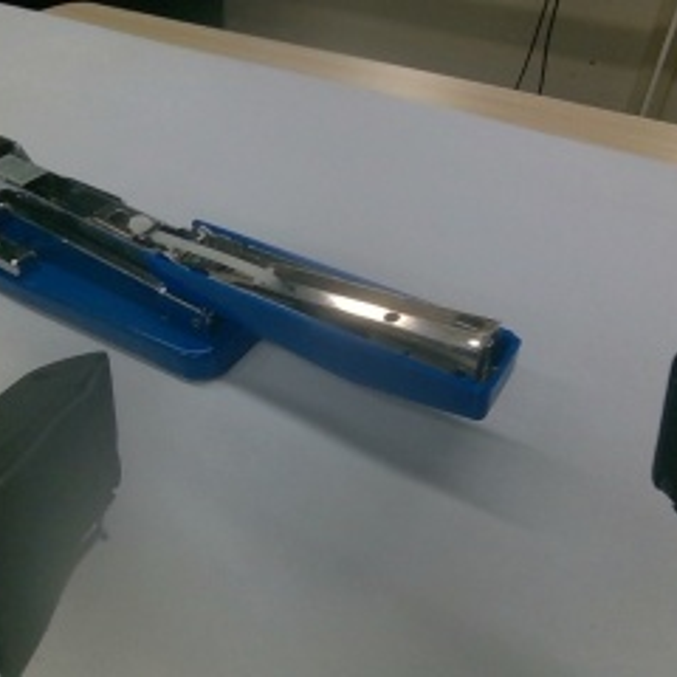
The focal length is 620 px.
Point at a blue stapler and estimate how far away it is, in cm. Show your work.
Position in the image: (181, 291)
Edges: (196, 378), (248, 238)
Size in the image = √((248 - 196)² + (378 - 238)²) = 149 px
Real size ≈ 4.7 cm
Distance = focal length × real size / size in the image = 620 × 4.7 / 149 = 19.6 cm
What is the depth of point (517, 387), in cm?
19.1
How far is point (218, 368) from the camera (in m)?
0.192
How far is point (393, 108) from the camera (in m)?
0.344
